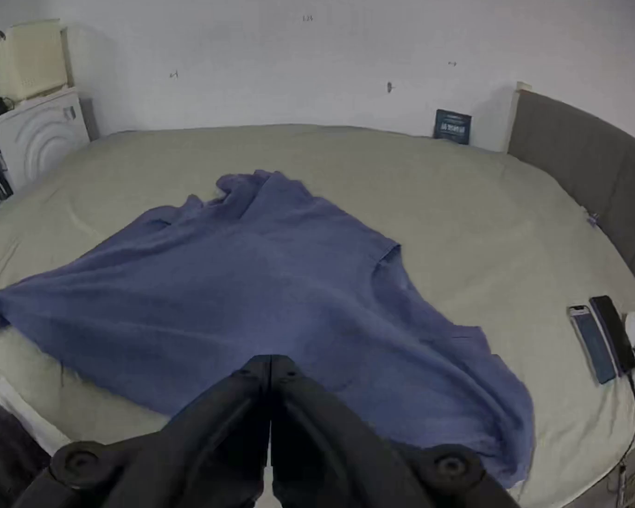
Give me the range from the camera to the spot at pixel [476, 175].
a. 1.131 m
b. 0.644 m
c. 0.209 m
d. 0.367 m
b. 0.644 m
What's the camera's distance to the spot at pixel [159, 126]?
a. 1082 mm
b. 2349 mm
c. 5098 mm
a. 1082 mm
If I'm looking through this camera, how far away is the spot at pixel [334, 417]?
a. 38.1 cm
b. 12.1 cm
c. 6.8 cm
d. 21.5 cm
c. 6.8 cm
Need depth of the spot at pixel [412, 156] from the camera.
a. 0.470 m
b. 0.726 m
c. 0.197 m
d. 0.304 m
b. 0.726 m
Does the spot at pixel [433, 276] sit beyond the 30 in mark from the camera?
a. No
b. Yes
a. No
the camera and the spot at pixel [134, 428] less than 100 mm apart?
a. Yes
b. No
b. No
